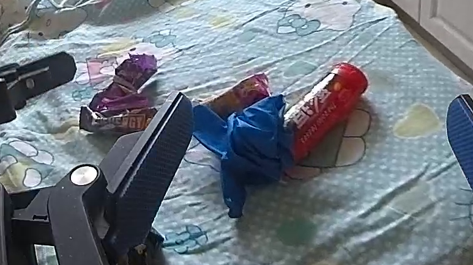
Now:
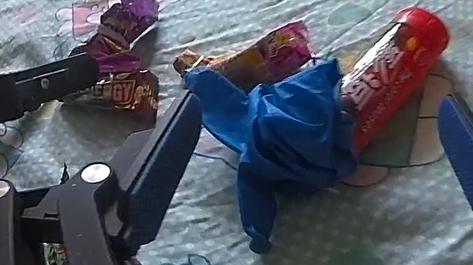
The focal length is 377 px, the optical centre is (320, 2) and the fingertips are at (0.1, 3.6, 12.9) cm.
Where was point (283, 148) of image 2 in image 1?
[249, 147]
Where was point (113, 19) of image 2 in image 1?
[124, 71]
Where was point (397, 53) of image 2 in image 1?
[326, 93]
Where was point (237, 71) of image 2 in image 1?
[219, 107]
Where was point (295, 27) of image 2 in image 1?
[259, 77]
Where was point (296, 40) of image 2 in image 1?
[259, 86]
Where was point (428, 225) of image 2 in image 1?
[345, 202]
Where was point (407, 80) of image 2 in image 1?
[333, 110]
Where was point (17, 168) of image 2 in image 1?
[50, 178]
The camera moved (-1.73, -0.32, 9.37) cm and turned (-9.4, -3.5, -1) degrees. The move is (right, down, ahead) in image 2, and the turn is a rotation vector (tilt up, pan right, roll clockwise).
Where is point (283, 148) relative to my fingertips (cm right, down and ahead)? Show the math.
Same point in image 1: (249, 147)
Lens distortion: too large to triangulate
Depth ~ 12.9 cm
Right of the camera ~ -1.3 cm
Down from the camera ~ 5.3 cm
Offset = (right, down, depth) - fingertips = (-1.3, 5.3, 12.9) - (0.1, 3.6, 12.9) = (-1.4, 1.7, 0.0) cm
Would the fingertips close on that exact spot? maybe
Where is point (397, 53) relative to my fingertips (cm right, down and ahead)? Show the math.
Same point in image 1: (326, 93)
Lens distortion: small
Corrected for the turn = (326, 93) rotated by (9.4, 3.5, 1) degrees = (348, 30)
Shift in x = 348 - 397 = -49 px
Pixels from centre = 348 - 320 = 28 px
Depth = (focal length * move right - pixels from centre * move ahead) / shift = (377 * (-1.73) - 28 * 9.37) / (-49) = (-652.21 - 262.36) / (-49) = -914.57 / (-49) = 18.7 cm
Right of the camera = (x - centre x) * depth / focal length = (397 - 320) * 18.7 / 377 = 3.8 cm
Down from the camera = (y - centre y) * depth / focal length = (53 - 2) * 18.7 / 377 = 2.5 cm
Offset = (right, down, depth) - fingertips = (3.8, 2.5, 18.7) - (0.1, 3.6, 12.9) = (3.7, -1.1, 5.8) cm
Would the fingertips close on that exact spot? no
